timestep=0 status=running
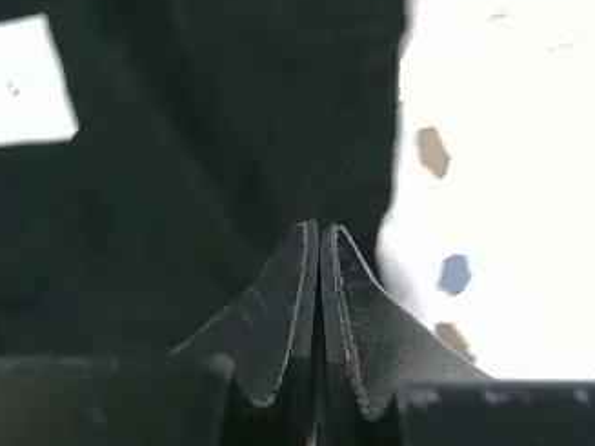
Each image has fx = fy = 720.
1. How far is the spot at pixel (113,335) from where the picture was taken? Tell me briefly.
292 millimetres.
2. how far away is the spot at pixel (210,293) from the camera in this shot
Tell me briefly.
Close to 282 millimetres.
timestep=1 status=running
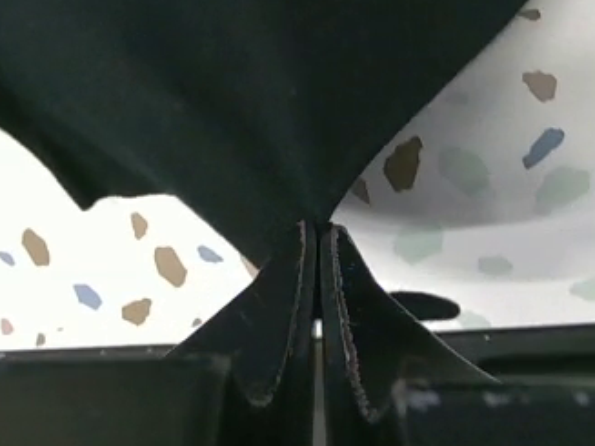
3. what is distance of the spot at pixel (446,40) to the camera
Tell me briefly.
218 millimetres from the camera.
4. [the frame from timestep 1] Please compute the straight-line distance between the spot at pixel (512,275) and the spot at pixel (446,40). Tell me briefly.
~82 millimetres
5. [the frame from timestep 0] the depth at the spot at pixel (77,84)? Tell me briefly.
It's about 288 millimetres away.
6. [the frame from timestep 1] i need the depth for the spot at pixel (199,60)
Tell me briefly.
It's roughly 252 millimetres from the lens.
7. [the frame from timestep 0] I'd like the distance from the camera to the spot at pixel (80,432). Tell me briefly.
33 millimetres.
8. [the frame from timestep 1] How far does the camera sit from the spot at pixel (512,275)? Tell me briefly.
It's about 240 millimetres away.
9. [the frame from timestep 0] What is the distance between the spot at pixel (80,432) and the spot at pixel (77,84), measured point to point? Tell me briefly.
About 275 millimetres apart.
